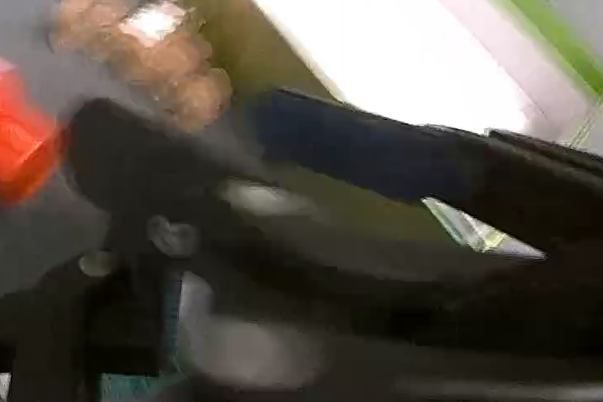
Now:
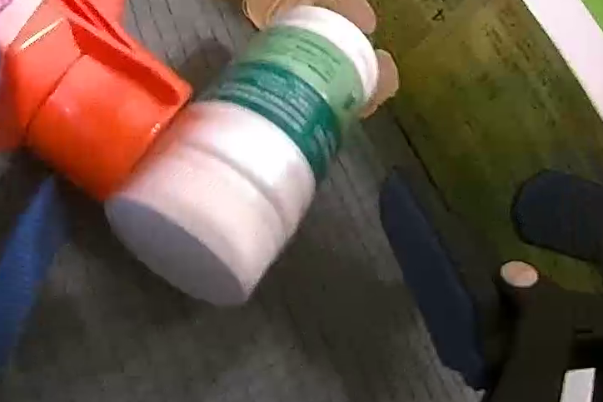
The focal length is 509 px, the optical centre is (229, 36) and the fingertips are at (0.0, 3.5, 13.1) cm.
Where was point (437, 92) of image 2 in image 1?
[259, 88]
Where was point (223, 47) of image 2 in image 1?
[98, 97]
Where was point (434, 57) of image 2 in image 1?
[251, 68]
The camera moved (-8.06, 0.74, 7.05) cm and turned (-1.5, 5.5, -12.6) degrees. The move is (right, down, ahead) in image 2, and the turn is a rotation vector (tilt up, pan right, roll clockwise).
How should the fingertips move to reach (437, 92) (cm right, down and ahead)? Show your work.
In image 1: (259, 88)
Lens distortion: noticeable, but triangulation still works here
Corrected for the turn = (259, 88) rotated by (1.5, -5.5, 12.6) degrees = (200, 75)
Shift in x = 200 − 437 = -237 px
Pixels from centre = 200 − 229 = -29 px
Depth = (focal length × move right − pixels from centre × move ahead) / shift = (509 × (-8.06) − (-29) × 7.05) / (-237) = (-4102.54 − (-204.45)) / (-237) = -3898.09 / (-237) = 16.4 cm
Right of the camera ≈ 7.2 cm
Down from the camera ≈ 2.0 cm
Offset = (right, down, depth) − fingertips = (7.2, 2.0, 16.4) − (0.0, 3.5, 13.1) = (7.2, -1.5, 3.3) cm
Would the fingertips close on that exact spot? no
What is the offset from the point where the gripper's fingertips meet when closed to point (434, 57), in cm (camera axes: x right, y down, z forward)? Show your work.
In image 1: (251, 68)
Lens distortion: small
Corrected for the turn = (251, 68) rotated by (1.5, -5.5, 12.6) degrees = (196, 53)
Shift in x = 196 − 434 = -238 px
Pixels from centre = 196 − 229 = -33 px
Depth = (focal length × move right − pixels from centre × move ahead) / shift = (509 × (-8.06) − (-33) × 7.05) / (-238) = (-4102.54 − (-232.65)) / (-238) = -3869.89 / (-238) = 16.3 cm
Right of the camera ≈ 6.9 cm
Down from the camera ≈ 0.7 cm
Offset = (right, down, depth) − fingertips = (6.9, 0.7, 16.3) − (0.0, 3.5, 13.1) = (6.9, -2.8, 3.2) cm
Would the fingertips close on that exact spot? no
